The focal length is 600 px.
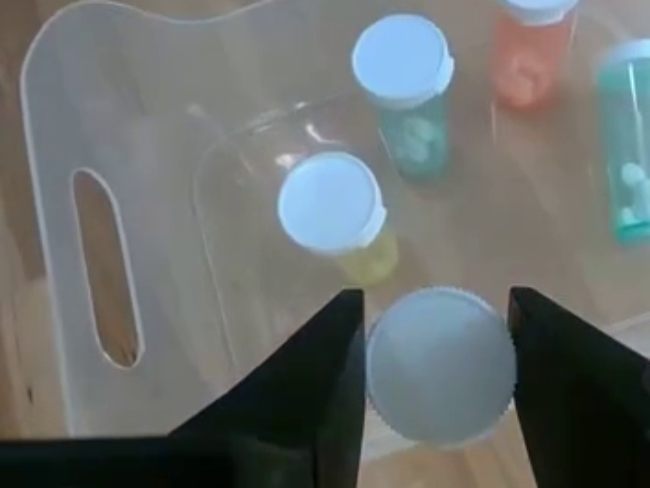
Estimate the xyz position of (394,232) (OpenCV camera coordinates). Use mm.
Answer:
(25, -4, 204)

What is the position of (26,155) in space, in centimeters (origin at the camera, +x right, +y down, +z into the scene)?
(-11.9, -3.6, 25.1)

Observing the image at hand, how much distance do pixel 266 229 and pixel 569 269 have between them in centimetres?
10.5

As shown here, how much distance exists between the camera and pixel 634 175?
181mm

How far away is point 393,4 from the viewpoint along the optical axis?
22.5cm

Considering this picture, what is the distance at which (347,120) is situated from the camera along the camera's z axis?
0.22 meters

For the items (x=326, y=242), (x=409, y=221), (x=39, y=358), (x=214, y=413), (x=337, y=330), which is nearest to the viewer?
(x=214, y=413)

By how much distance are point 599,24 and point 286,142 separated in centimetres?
12.2

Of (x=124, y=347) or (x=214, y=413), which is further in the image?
(x=124, y=347)

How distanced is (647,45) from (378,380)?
0.505 feet

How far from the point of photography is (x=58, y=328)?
22.5 cm

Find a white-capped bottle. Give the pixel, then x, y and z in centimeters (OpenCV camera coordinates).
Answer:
(435, 363), at (1.7, 1.8, 9.1)

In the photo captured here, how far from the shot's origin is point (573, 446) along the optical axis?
73mm

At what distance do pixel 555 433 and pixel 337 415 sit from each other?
1.19 inches

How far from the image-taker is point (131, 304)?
223 millimetres

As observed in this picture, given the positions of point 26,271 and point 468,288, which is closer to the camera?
point 468,288

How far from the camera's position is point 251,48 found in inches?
9.31

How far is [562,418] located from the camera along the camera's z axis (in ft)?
0.25
